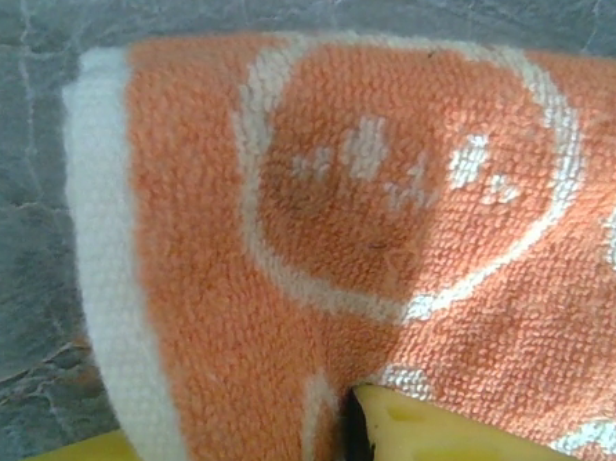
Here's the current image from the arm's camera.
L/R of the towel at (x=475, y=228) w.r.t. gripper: right
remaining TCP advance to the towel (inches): 0.2
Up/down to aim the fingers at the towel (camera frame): up
